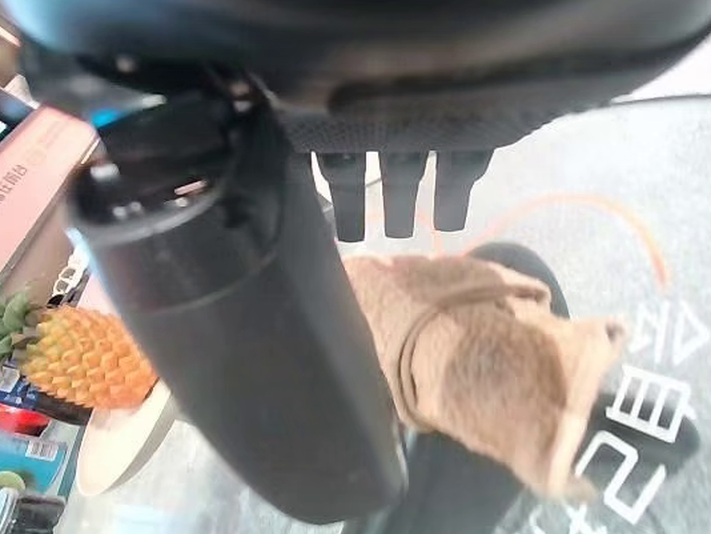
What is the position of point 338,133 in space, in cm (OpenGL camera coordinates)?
(-0.3, 2.3, -7.0)

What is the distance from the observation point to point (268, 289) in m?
0.062

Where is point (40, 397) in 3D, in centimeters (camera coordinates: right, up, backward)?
(-34.2, -14.2, -44.6)

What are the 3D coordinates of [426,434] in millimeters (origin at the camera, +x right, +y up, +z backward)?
(34, -80, -191)

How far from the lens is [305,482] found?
8.2 cm

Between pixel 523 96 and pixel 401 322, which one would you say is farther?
pixel 401 322

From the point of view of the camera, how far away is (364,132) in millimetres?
69

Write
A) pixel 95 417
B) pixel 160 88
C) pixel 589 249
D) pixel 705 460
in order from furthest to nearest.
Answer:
pixel 95 417 > pixel 589 249 > pixel 705 460 > pixel 160 88

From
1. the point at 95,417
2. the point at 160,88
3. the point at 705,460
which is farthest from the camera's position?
the point at 95,417

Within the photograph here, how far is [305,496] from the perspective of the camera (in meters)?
0.085

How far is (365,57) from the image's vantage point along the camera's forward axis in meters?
0.052

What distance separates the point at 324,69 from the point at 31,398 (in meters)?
0.546

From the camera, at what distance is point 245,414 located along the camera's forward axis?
0.071 meters

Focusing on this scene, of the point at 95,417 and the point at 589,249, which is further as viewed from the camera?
the point at 95,417

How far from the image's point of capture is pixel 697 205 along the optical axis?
17.2cm

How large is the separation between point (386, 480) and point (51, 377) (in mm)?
408

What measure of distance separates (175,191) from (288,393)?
0.038 metres

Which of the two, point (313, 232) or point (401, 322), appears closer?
point (313, 232)

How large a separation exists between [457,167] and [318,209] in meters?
0.046

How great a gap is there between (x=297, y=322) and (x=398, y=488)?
0.056 meters

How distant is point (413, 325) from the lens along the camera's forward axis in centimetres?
16.7

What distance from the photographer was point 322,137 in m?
0.072

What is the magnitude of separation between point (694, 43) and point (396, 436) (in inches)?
3.43
